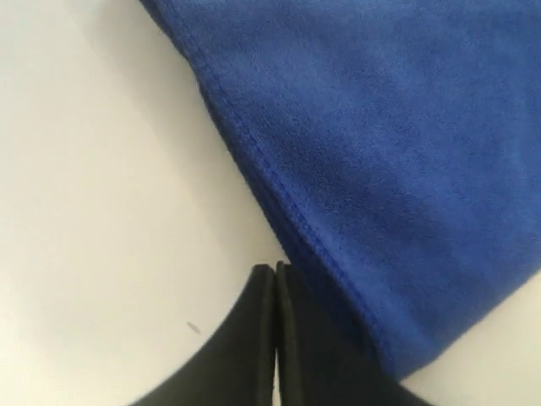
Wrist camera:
(1) Please report the distance between the lens and the spot at pixel (15, 22).
Solution: 6.1 in.
(2) From this vantage point, how far off is the spot at pixel (95, 71)?
Solution: 6.3 in.
(3) Pick the farther one: the spot at pixel (363, 96) or the spot at pixel (373, 310).
Solution: The spot at pixel (363, 96).
